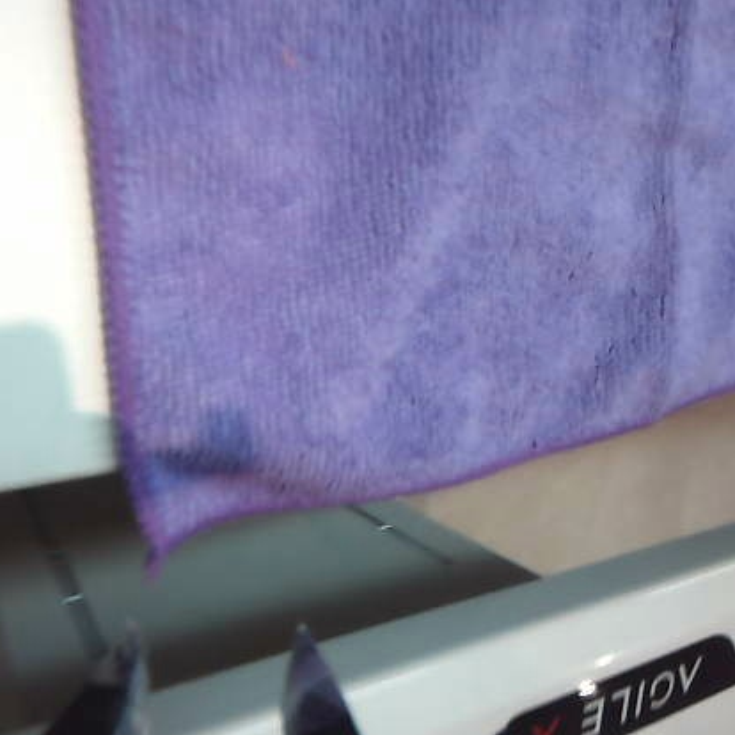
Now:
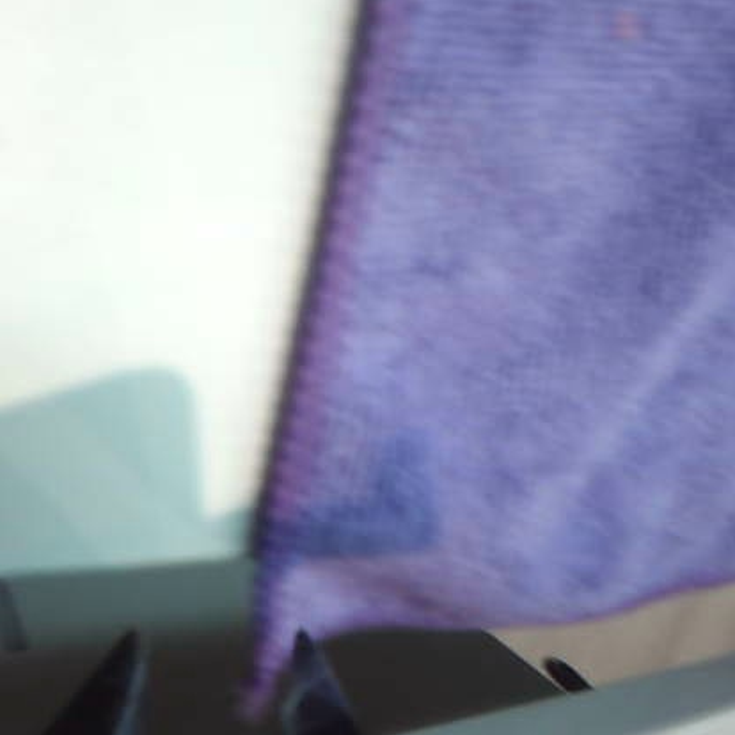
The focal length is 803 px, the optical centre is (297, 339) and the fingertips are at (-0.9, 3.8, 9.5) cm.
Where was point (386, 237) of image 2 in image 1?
[147, 233]
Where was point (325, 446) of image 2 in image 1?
[144, 378]
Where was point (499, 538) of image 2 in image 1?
[311, 426]
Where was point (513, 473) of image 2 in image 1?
[308, 376]
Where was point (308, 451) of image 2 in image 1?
[131, 384]
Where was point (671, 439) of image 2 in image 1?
[464, 334]
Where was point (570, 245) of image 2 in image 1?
[302, 210]
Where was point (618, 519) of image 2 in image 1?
[433, 401]
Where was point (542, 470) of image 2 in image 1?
[332, 371]
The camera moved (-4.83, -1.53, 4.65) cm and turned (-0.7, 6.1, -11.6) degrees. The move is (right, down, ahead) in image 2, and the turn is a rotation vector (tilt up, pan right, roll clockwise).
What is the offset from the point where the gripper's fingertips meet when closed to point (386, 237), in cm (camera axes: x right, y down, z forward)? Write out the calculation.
Same point in image 1: (147, 233)
Lens distortion: small
Corrected for the turn = (147, 233) rotated by (0.7, -6.1, 11.6) degrees = (83, 183)
Disparity in x = 83 − 386 = -303 px
Pixels from centre = 83 − 297 = -214 px
Depth = (focal length × move right − pixels from centre × move ahead) / disparity = (803 × (-4.83) − (-214) × 4.65) / (-303) = (-3878.49 − (-995.1)) / (-303) = -2883.39 / (-303) = 9.5 cm
Right of the camera = (x − centre x) × depth / focal length = (386 − 297) × 9.5 / 803 = 1.1 cm
Down from the camera = (y − centre y) × depth / focal length = (237 − 339) × 9.5 / 803 = -1.2 cm
From the fingertips = (right, down, depth) − fingertips = (1.1, -1.2, 9.5) − (-0.9, 3.8, 9.5) = (2.0, -5.0, 0.0) cm
If I closed now, would that point be between the fingertips? no
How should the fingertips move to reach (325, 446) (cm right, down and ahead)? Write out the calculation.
Same point in image 1: (144, 378)
Lens distortion: small
Corrected for the turn = (144, 378) rotated by (0.7, -6.1, 11.6) degrees = (50, 328)
Disparity in x = 50 − 325 = -275 px
Pixels from centre = 50 − 297 = -247 px
Depth = (focal length × move right − pixels from centre × move ahead) / disparity = (803 × (-4.83) − (-247) × 4.65) / (-275) = (-3878.49 − (-1148.55)) / (-275) = -2729.94 / (-275) = 9.9 cm
Right of the camera = (x − centre x) × depth / focal length = (325 − 297) × 9.9 / 803 = 0.3 cm
Down from the camera = (y − centre y) × depth / focal length = (446 − 339) × 9.9 / 803 = 1.3 cm
From the fingertips = (right, down, depth) − fingertips = (0.3, 1.3, 9.9) − (-0.9, 3.8, 9.5) = (1.2, -2.5, 0.4) cm
If I closed now, would that point be between the fingertips? no
